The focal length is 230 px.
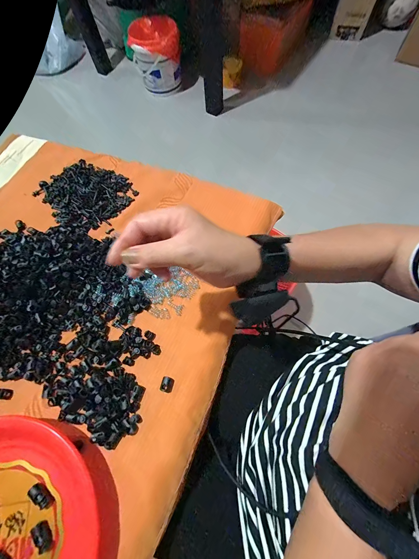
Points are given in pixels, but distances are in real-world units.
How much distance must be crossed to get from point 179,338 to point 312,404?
201 mm

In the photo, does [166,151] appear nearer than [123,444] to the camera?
No

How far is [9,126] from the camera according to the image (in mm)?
1722

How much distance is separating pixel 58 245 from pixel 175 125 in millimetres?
1555

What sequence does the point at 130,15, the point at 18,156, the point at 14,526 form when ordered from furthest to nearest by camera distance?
the point at 130,15, the point at 18,156, the point at 14,526

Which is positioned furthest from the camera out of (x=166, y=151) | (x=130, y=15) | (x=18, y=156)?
(x=166, y=151)

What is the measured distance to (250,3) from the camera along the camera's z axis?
1054 millimetres

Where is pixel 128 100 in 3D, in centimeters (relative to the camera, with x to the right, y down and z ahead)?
(-62.2, -138.5, 180.7)

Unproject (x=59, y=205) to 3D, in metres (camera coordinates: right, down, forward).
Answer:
(-0.307, -0.151, 0.478)

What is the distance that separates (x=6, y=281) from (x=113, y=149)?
6.966ft

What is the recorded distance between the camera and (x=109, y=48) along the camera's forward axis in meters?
1.538

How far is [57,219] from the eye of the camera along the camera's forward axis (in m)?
0.471

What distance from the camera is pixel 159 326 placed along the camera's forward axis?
0.372 meters

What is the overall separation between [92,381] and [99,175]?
0.407m

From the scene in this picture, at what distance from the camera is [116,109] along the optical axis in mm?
1851

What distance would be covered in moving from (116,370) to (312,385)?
10.89 inches

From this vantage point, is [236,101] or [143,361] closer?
[143,361]

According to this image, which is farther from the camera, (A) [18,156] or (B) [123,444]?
(A) [18,156]

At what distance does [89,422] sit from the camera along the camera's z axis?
315mm

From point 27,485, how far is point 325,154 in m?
1.958

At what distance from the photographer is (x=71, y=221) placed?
0.462m

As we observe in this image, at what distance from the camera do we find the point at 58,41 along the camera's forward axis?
146.3cm

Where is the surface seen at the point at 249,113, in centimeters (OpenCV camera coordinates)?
(23.9, -98.4, 138.4)
